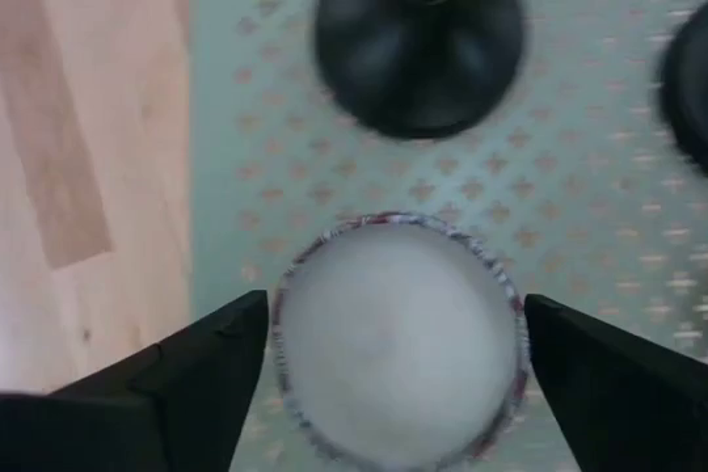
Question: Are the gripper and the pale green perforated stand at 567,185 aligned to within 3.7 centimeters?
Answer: no

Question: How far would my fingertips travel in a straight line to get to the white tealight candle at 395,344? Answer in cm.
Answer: 1.8 centimeters

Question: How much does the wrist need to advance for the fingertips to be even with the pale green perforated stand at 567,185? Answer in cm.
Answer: 3.6 centimeters

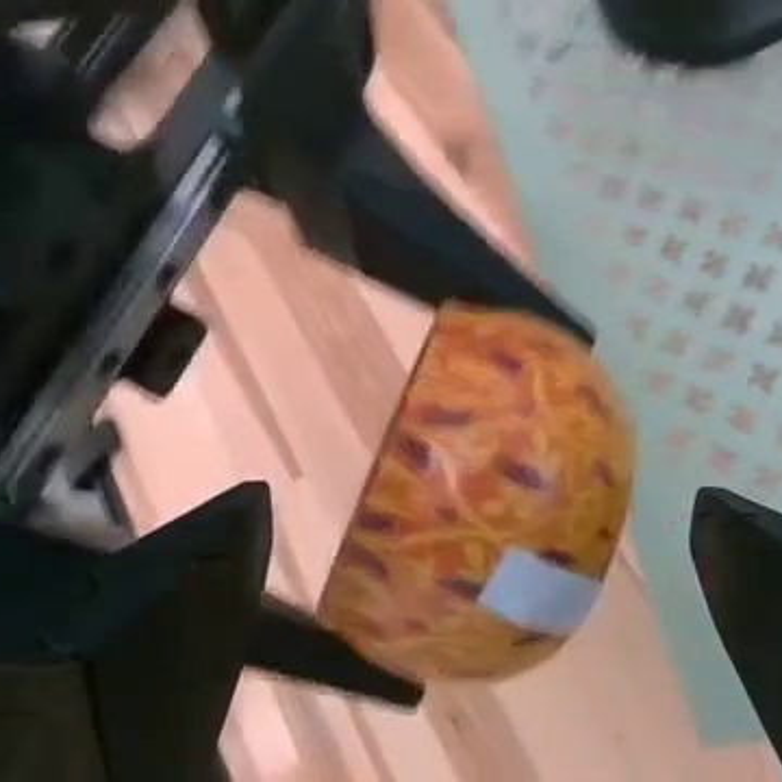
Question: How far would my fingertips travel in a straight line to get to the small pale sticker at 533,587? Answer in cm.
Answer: 1.6 centimeters

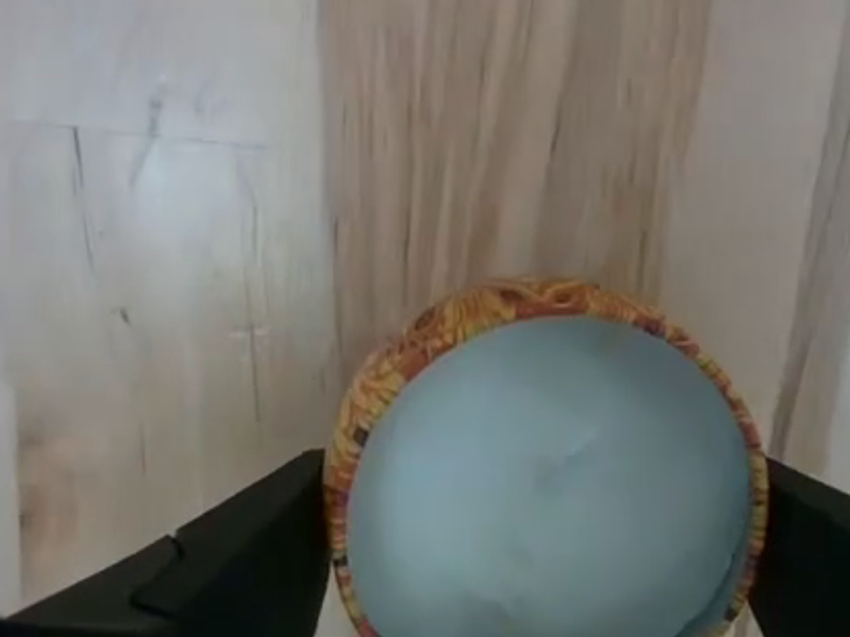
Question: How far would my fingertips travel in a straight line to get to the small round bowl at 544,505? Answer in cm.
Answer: 1.7 centimeters

